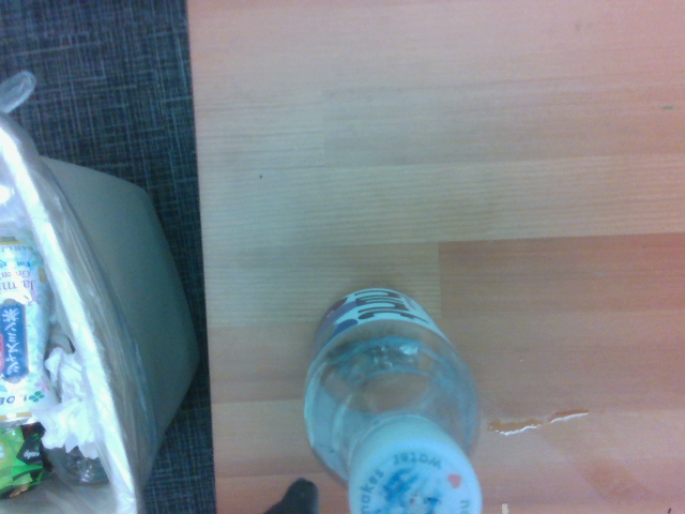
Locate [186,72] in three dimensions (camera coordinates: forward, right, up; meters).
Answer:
(0.823, -0.198, 0.225)

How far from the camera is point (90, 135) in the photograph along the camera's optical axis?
820mm

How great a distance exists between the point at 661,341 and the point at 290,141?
23.3cm

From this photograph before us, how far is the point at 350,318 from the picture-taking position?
0.260 metres

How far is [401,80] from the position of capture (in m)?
0.354

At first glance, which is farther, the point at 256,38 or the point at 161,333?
the point at 161,333

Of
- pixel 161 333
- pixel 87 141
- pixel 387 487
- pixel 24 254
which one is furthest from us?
pixel 87 141

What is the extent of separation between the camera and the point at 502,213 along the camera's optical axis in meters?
0.359

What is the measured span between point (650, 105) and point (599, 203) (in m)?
0.060

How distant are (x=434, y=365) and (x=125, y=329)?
0.356 meters

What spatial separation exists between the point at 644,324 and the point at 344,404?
0.751 ft

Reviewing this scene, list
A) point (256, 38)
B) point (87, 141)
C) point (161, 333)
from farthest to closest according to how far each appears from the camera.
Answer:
point (87, 141) → point (161, 333) → point (256, 38)

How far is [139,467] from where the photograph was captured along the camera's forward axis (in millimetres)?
480

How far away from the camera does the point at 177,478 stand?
0.852 m

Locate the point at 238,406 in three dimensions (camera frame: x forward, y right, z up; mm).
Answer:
(363, -59, -87)

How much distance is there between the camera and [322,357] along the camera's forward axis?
0.238 metres

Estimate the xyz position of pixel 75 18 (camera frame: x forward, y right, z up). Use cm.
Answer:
(81.6, -33.4, 28.9)

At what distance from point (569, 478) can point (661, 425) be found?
2.33 inches

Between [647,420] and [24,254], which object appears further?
[24,254]

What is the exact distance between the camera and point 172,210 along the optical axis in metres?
0.830

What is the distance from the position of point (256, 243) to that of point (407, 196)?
0.087 metres

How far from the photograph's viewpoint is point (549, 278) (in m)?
0.361

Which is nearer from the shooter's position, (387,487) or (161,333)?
(387,487)
